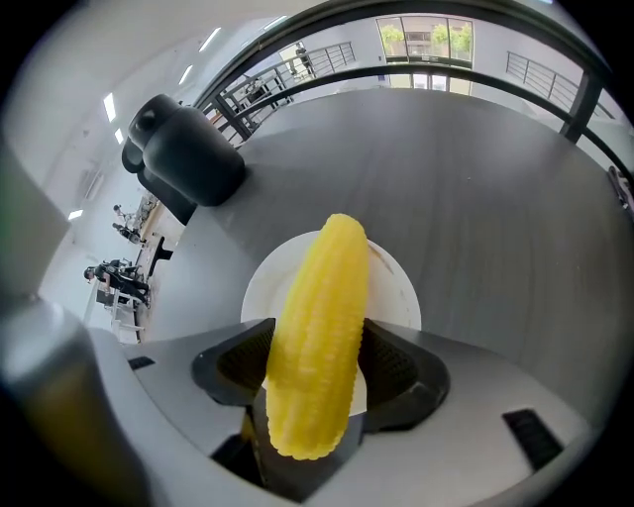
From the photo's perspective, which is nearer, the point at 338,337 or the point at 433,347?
the point at 433,347

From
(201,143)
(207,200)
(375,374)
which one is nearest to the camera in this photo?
(375,374)

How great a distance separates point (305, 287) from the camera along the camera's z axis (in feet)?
0.27

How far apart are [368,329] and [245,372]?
69mm

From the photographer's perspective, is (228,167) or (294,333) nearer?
(294,333)

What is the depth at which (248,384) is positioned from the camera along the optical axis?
62 mm

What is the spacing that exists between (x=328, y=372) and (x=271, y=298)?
0.10 m

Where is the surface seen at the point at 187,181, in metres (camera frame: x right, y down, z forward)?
(-0.214, -0.118, 0.187)

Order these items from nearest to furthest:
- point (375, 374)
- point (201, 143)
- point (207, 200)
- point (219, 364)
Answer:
point (219, 364) < point (375, 374) < point (201, 143) < point (207, 200)

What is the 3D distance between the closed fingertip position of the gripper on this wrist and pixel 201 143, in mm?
289

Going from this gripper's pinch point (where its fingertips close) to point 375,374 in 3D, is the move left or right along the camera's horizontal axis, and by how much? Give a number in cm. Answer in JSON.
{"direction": "right", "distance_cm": 3.8}

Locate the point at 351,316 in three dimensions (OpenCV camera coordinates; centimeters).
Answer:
(1.8, 3.5, 7.9)

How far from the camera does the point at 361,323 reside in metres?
0.08

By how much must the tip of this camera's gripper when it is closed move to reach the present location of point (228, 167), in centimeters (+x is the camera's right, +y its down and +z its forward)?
(-15.0, -20.3, 11.3)

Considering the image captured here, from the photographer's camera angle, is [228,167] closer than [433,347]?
No

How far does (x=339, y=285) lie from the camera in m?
0.08

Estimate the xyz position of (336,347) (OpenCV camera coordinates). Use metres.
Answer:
(0.009, 0.048, 0.070)

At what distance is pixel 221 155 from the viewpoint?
0.665 ft

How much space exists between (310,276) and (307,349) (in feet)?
0.13

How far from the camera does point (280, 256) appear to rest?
148mm

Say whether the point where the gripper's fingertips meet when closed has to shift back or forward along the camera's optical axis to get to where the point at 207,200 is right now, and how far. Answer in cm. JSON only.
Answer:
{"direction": "forward", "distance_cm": 12.4}

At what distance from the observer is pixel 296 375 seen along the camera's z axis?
0.06 m

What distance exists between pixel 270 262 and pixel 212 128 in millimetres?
255

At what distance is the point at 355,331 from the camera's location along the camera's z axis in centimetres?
7.8

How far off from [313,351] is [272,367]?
0.03 m

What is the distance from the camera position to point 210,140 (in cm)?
17.7

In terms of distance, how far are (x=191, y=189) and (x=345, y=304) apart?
29.5 cm
